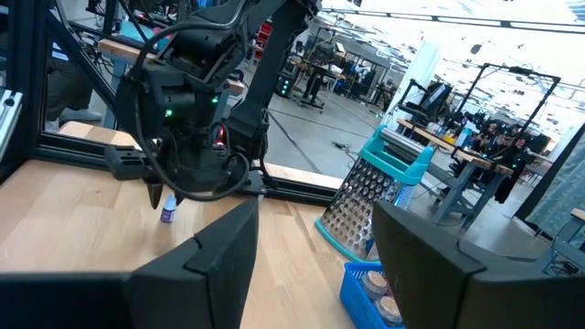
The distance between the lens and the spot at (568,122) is 141.4 inches.
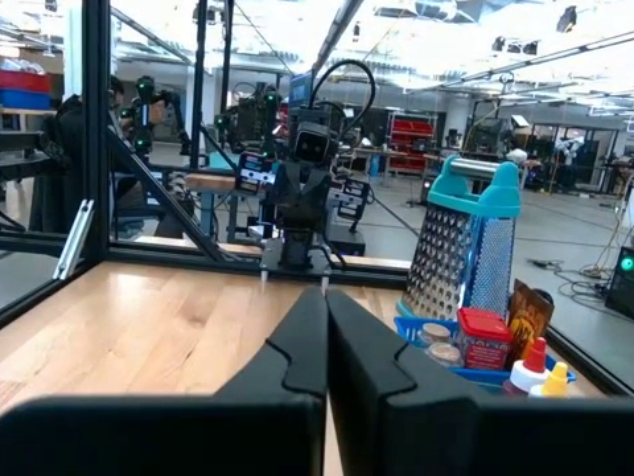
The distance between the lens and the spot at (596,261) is 167.0 inches.
